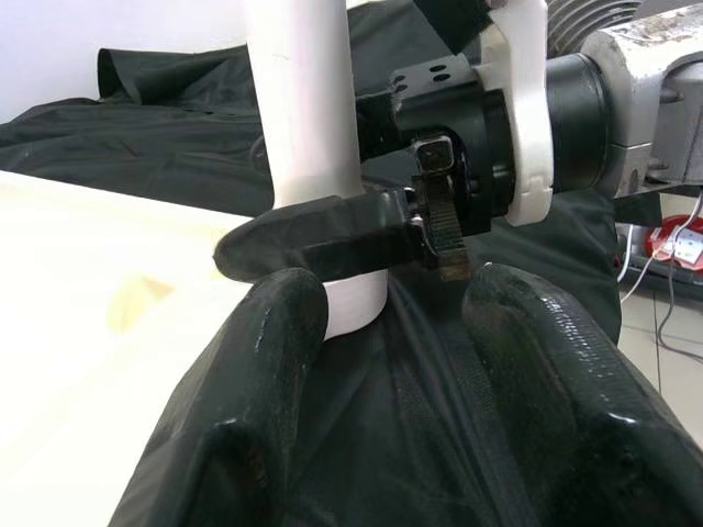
Prompt: Tell me the distance from the viewpoint to the spot at 568,71.
(1) 92 mm
(2) 133 mm
Response: 2

Prompt: quick q: the spot at 436,463 under 340 mm from the cam?
(1) No
(2) Yes
Response: 2

Prompt: How far is the spot at 391,505 located from the spot at 267,81?
(1) 135 mm
(2) 190 mm
(3) 96 mm
(4) 267 mm
Response: 1

